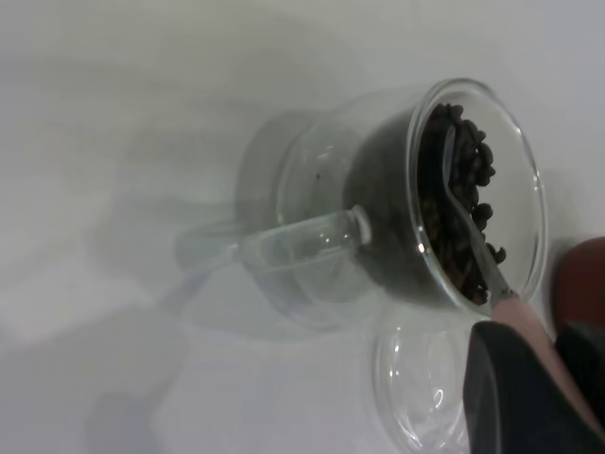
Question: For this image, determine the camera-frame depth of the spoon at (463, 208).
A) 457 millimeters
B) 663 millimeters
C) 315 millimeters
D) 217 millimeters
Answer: D)

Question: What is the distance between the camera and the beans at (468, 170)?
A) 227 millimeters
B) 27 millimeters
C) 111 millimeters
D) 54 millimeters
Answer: A)

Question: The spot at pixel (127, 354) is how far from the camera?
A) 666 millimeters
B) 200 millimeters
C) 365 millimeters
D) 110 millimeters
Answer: B)

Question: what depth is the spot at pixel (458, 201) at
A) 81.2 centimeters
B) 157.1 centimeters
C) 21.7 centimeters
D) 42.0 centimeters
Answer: C)

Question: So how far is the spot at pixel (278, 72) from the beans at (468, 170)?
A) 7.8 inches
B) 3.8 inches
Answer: B)

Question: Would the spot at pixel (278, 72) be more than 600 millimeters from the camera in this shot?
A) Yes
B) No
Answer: B)

